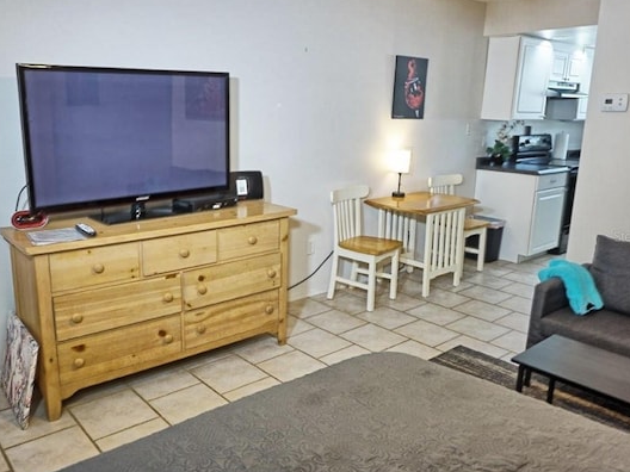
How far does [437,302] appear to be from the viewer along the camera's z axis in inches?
170

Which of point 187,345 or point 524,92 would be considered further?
point 524,92

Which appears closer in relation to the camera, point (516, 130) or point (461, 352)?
point (461, 352)

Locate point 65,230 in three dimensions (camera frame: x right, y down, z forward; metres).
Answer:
(-1.19, -0.03, 2.59)

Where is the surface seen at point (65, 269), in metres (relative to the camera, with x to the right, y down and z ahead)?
(-1.12, 0.15, 2.43)

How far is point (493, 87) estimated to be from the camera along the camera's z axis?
17.7 ft

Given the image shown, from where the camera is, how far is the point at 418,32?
4.65 metres

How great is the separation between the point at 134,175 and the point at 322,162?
1686mm

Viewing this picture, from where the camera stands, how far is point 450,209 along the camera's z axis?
439cm

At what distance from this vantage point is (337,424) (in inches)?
64.9

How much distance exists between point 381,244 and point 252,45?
5.58 ft

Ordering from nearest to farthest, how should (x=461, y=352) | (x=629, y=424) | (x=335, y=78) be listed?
(x=629, y=424)
(x=461, y=352)
(x=335, y=78)

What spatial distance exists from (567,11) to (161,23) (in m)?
3.44

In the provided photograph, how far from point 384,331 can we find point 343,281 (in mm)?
665

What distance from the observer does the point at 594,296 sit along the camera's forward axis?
316cm

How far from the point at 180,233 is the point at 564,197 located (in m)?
4.36

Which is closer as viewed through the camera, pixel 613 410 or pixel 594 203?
pixel 613 410

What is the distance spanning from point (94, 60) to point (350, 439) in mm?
2391

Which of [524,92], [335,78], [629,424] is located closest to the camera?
[629,424]

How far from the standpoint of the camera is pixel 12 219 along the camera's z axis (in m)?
2.59

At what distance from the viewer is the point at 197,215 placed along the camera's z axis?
121 inches

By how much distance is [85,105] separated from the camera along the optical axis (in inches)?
103

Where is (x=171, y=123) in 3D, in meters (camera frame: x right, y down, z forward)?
(-0.78, -0.61, 2.98)
